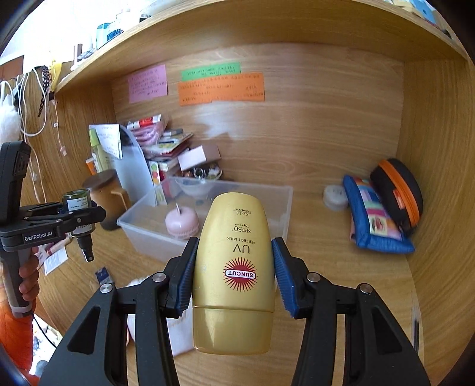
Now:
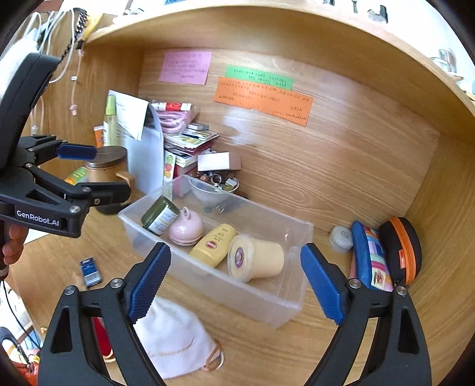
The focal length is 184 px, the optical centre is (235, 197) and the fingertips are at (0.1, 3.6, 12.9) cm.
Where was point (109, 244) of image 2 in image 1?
[117, 252]
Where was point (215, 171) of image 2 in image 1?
[197, 166]
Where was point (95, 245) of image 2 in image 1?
[106, 256]
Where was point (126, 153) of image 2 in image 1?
[115, 173]
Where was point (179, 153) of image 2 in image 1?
[160, 160]
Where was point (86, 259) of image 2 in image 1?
[100, 269]
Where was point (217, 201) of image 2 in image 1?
[205, 192]
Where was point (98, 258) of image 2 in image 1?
[110, 266]
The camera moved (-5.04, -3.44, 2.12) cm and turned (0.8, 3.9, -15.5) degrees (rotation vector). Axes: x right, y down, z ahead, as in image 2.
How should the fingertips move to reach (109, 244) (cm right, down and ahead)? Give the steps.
Same point in image 1: (117, 252)
Lens distortion: too large to triangulate
Estimated depth ~ 24.0 cm
Right of the camera ~ -20.5 cm
Down from the camera ~ 7.7 cm
Offset = (right, down, depth) - fingertips = (-20.5, 7.7, 24.0) - (0.1, 3.6, 12.9) = (-20.6, 4.1, 11.1) cm
Would the fingertips close on that exact spot? no
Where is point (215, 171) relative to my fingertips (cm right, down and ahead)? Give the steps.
Same point in image 1: (197, 166)
Lens distortion: too large to triangulate
Estimated depth ~ 36.7 cm
Right of the camera = (x - centre x) * depth / focal length = (215 - 235) * 36.7 / 184 = -4.0 cm
Down from the camera = (y - centre y) * depth / focal length = (171 - 197) * 36.7 / 184 = -5.2 cm
Offset = (right, down, depth) - fingertips = (-4.0, -5.2, 36.7) - (0.1, 3.6, 12.9) = (-4.1, -8.8, 23.8) cm
Would the fingertips close on that exact spot? no
